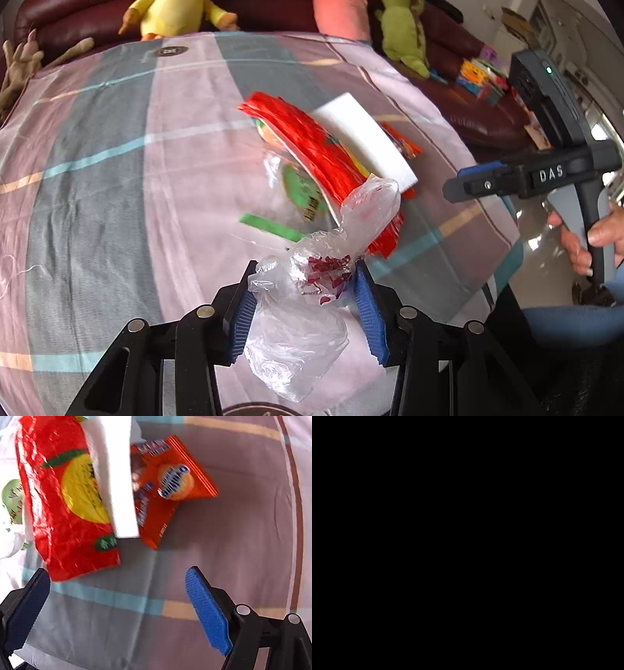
Q1. How much distance separates the camera from the big red wrapper at 63,490?
A1. Approximately 16.0 centimeters.

Q2. The surface at 54,605 — depth?
A2. Approximately 18.3 centimeters.

Q3. How far into the scene is the white tissue at 116,470, counting from the camera?
A3. Approximately 16.2 centimeters.

Q4. Is the camera more than 30 centimeters away from the orange Ovaltine packet at 172,484? Yes or no?
A4. No.

